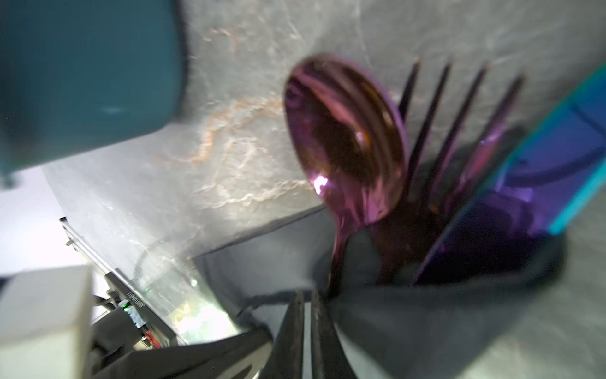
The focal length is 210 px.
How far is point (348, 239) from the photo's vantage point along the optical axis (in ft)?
0.279

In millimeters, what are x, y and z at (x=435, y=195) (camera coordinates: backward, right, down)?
(-65, 39, 4)

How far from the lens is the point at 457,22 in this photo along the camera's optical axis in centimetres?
5.0

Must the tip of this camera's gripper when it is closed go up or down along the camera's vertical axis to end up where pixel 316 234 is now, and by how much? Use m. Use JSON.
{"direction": "up", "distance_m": 0.029}

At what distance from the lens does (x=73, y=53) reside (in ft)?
0.213

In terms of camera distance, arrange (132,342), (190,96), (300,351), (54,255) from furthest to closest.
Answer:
(54,255)
(132,342)
(190,96)
(300,351)

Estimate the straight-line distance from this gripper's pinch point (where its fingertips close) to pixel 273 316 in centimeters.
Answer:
5.2

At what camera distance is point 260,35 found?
0.252 feet

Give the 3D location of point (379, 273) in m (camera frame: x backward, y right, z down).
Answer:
(-0.084, 0.029, 0.034)

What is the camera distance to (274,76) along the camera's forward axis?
8.0 cm

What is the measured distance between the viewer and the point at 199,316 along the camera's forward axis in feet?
0.719

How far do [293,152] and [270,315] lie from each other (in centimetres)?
10.3

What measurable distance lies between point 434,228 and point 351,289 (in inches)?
1.75

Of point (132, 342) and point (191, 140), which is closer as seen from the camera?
point (191, 140)

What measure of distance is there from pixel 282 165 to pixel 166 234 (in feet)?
0.512

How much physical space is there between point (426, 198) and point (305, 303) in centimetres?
7.5

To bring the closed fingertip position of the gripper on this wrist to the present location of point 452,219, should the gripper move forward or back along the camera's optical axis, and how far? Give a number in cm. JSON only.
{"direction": "back", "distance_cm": 3.0}

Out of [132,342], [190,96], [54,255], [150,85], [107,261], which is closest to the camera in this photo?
[150,85]

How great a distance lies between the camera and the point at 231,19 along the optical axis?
0.266 ft

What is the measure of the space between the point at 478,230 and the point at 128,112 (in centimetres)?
13.0

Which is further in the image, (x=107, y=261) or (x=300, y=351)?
(x=107, y=261)

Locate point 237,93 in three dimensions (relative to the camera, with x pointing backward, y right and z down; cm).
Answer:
(-9.1, -3.0, -3.6)

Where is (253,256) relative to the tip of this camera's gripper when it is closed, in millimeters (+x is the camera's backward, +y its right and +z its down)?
(-31, -30, -10)

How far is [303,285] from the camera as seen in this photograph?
109 mm

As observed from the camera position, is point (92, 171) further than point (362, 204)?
Yes

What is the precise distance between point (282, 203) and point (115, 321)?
0.395m

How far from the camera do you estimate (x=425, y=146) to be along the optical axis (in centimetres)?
6.2
